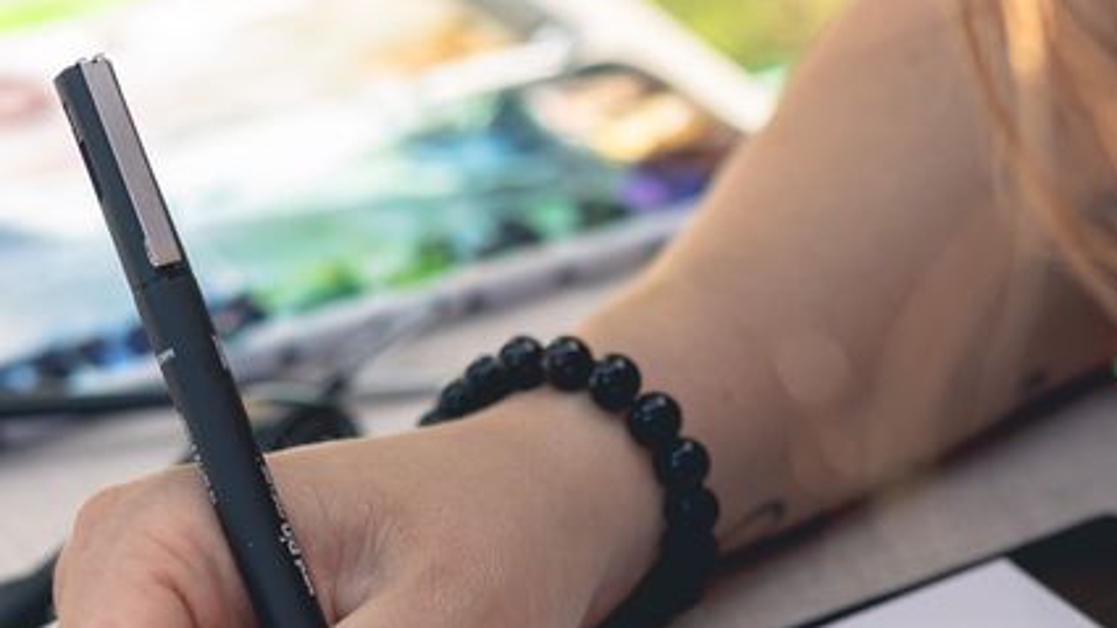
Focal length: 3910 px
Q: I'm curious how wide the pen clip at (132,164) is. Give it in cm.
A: 0.5 cm.
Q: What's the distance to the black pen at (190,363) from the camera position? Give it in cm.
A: 61.0 cm.
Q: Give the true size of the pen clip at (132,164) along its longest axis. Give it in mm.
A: 34 mm.
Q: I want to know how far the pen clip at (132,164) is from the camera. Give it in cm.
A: 61.6 cm.
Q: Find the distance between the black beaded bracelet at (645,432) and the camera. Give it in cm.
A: 66.9 cm.
